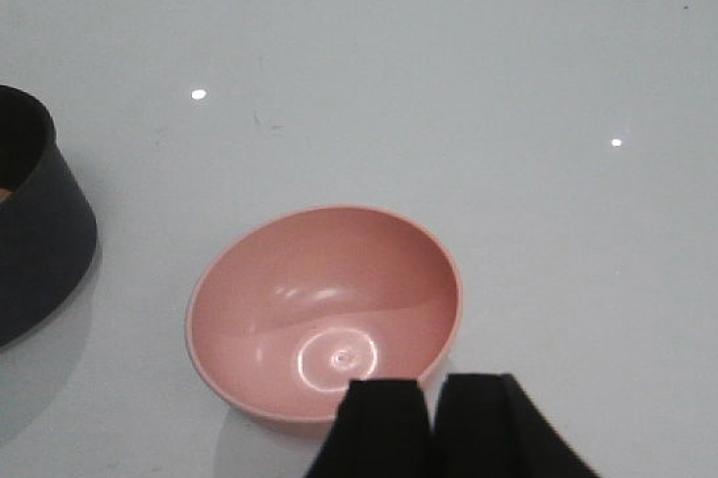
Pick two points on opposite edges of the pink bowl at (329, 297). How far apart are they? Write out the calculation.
Actual size ≈ 13.0 cm
Opposite edges: (195, 364), (450, 258)
Apparent size = √((450 - 195)² + (364 - 258)²) = 276 px
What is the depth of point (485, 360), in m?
0.361
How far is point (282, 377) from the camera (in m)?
0.341
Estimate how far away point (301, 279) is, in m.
0.369
